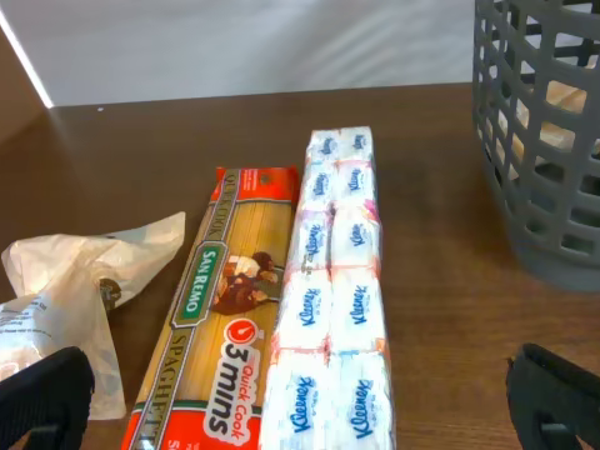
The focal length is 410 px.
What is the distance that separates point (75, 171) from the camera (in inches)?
20.09

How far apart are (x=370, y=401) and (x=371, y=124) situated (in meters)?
0.40

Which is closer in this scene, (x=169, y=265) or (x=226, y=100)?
(x=169, y=265)

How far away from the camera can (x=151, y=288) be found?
33.5cm

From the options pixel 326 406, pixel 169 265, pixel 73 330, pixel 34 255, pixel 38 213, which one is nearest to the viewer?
pixel 326 406

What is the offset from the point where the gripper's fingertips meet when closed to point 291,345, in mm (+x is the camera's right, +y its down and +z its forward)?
(-6, 23, 97)

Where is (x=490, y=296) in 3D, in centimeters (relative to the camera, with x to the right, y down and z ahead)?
(13.5, 5.1, 28.2)

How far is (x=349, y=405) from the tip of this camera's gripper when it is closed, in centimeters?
8.1

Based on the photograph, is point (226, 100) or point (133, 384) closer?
point (133, 384)

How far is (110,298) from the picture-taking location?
306mm

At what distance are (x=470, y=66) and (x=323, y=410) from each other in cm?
59.2

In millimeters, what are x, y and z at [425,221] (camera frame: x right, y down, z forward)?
(110, -3, 352)

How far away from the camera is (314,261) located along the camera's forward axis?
0.23 metres

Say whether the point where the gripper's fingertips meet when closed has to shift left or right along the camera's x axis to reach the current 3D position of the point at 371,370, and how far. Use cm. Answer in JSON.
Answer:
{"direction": "right", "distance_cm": 2.9}

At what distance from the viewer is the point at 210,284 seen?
28.0 cm

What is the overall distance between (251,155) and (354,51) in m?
0.22

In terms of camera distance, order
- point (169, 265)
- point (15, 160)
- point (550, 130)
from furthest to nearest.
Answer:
1. point (15, 160)
2. point (169, 265)
3. point (550, 130)

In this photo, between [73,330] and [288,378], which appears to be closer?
[288,378]

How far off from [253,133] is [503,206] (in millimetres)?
325

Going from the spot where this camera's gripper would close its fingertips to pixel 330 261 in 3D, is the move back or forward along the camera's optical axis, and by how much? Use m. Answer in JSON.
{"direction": "forward", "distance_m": 0.138}

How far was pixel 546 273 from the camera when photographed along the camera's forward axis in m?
0.28

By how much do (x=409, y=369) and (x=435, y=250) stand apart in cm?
11.1

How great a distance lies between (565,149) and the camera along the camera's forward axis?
0.700 ft

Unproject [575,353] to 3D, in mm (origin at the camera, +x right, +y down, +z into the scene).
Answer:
(170, 79, 241)

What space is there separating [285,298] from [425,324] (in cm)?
11.1

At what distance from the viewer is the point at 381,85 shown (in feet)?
1.92

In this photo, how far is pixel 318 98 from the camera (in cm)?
58.7
